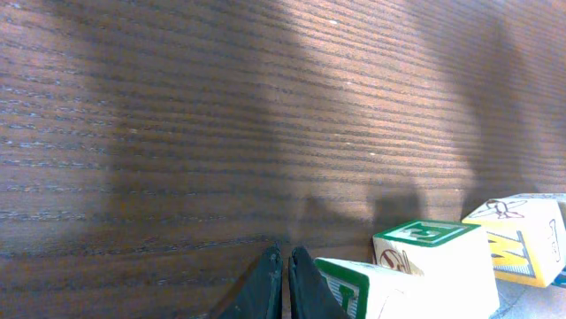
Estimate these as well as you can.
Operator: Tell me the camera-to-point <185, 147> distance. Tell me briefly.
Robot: Looks like 8.9 centimetres.
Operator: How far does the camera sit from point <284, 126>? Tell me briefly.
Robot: 10.5 centimetres or so.
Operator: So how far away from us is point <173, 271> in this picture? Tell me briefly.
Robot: That's 8.4 centimetres.
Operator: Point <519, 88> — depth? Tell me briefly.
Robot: About 18.8 centimetres.
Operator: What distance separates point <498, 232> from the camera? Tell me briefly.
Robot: Point <498, 232> sits about 12.8 centimetres away.
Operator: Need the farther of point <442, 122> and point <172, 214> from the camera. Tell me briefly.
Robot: Point <442, 122> is further away.
